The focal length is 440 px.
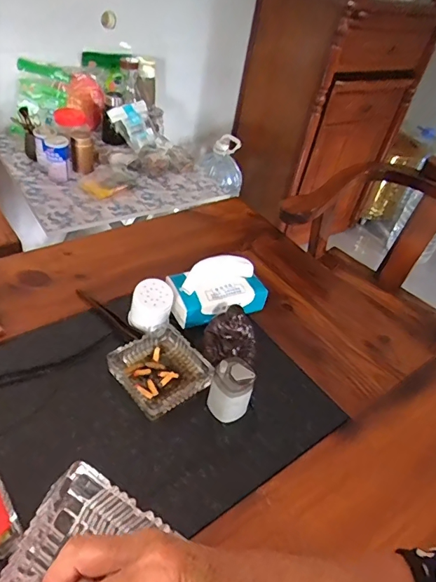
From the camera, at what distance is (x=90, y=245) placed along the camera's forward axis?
2.789 ft

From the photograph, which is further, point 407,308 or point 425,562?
point 407,308

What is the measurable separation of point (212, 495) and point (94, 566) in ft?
1.10

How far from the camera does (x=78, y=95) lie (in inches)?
60.93

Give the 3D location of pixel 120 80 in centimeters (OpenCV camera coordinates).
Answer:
(-33.9, -72.8, 153.8)

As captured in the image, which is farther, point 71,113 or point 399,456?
point 71,113

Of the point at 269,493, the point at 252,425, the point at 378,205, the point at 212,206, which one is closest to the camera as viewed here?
the point at 269,493

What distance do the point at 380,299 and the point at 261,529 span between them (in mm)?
987

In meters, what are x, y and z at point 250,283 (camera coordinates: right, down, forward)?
(0.057, -0.013, 0.778)

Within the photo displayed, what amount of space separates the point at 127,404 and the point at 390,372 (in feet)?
1.42

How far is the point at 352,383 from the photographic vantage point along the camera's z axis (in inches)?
28.34

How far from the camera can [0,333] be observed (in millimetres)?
686

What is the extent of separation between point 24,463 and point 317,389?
0.43 meters

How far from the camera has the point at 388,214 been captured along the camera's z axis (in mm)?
2359

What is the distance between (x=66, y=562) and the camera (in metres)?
0.25

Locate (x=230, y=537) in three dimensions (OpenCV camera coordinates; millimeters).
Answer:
(16, 301, 541)

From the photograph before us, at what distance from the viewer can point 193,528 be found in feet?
1.77

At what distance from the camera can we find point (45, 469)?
0.57 m

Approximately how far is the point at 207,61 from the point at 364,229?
1.19m

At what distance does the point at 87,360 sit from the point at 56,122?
3.419 feet

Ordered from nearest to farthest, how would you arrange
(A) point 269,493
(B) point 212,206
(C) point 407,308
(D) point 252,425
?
(A) point 269,493, (D) point 252,425, (B) point 212,206, (C) point 407,308

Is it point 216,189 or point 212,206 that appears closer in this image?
point 212,206

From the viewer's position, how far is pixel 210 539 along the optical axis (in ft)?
1.76
